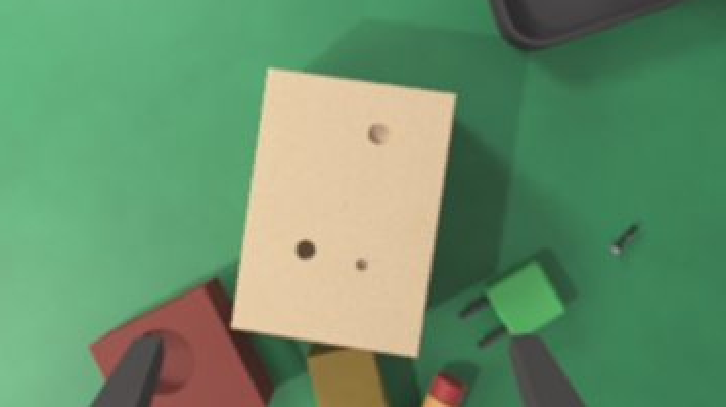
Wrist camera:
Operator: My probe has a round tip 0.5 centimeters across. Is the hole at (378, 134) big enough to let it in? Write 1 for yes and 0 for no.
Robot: 1
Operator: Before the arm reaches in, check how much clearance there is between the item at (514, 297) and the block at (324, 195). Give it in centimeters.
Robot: 2.6
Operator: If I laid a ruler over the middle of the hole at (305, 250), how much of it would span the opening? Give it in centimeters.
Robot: 1.0
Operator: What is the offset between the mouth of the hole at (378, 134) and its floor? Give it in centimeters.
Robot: 0.3
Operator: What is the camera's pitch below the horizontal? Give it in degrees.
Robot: 85
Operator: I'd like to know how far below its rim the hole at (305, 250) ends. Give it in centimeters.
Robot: 0.9
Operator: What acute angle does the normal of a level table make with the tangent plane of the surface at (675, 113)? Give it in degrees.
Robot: 90
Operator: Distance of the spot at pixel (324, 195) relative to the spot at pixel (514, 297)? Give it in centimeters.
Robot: 12.5
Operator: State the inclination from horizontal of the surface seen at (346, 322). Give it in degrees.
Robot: 0
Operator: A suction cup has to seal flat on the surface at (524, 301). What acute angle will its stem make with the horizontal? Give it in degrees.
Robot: 90
